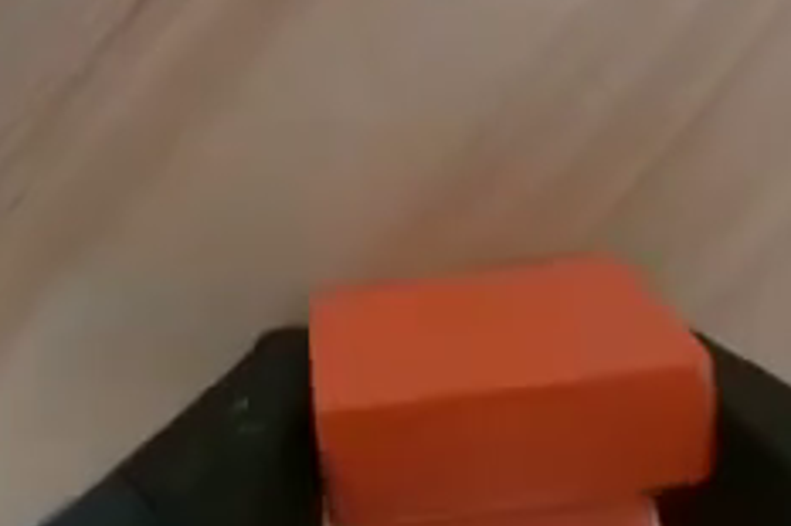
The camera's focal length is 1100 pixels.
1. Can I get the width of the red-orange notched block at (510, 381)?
0.028 m
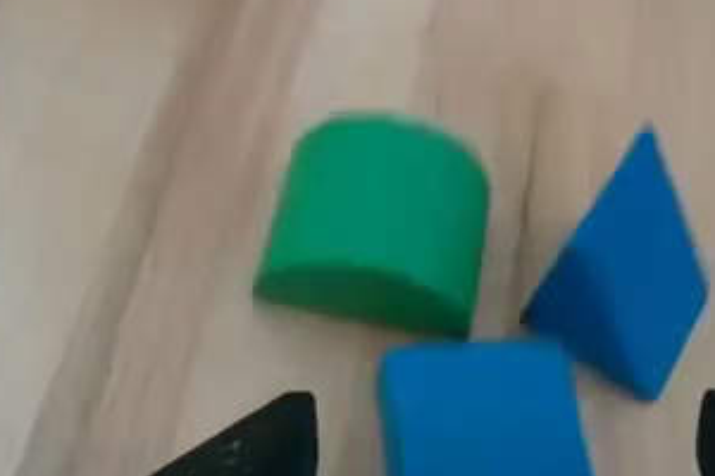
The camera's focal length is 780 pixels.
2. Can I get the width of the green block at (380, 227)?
0.034 m
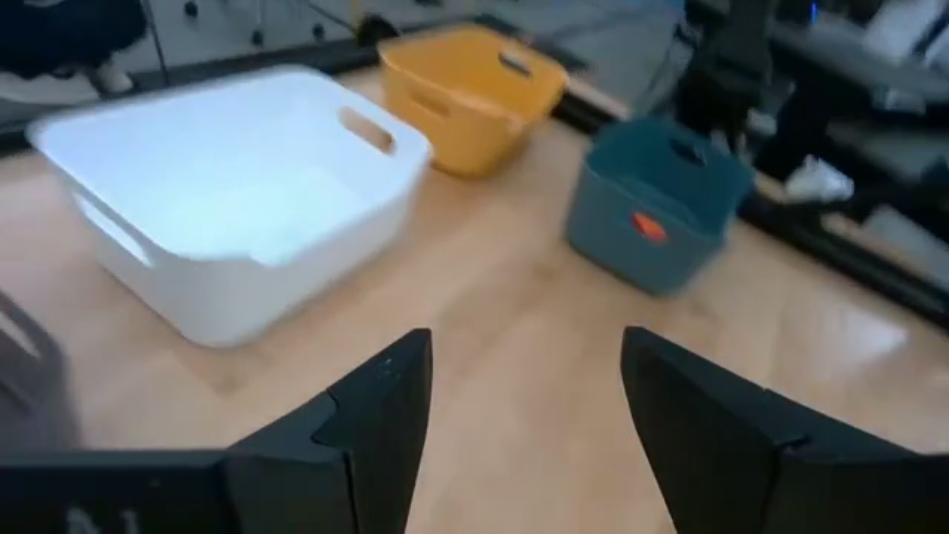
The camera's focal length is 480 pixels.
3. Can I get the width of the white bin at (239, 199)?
0.202 m
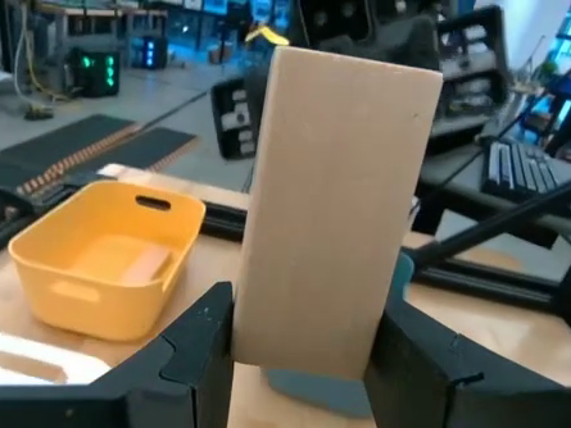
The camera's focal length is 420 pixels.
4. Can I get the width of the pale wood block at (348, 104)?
0.031 m
